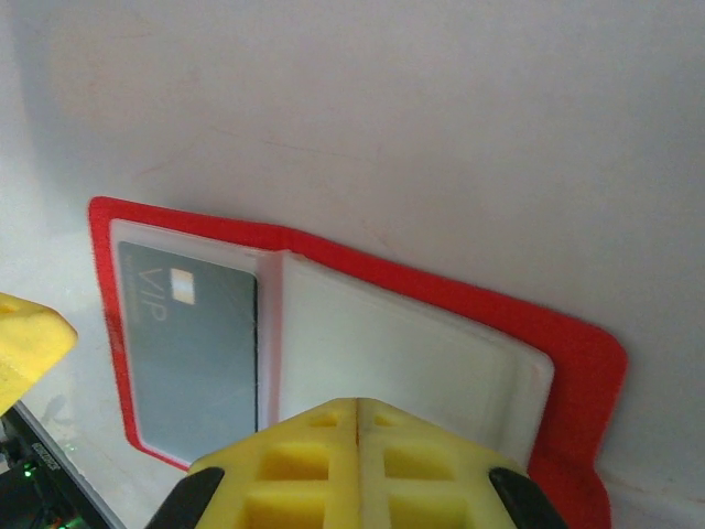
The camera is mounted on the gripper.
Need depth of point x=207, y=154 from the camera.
14.0 centimetres
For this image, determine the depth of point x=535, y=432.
9.1 centimetres
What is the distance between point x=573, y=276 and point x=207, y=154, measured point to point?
11.2 centimetres
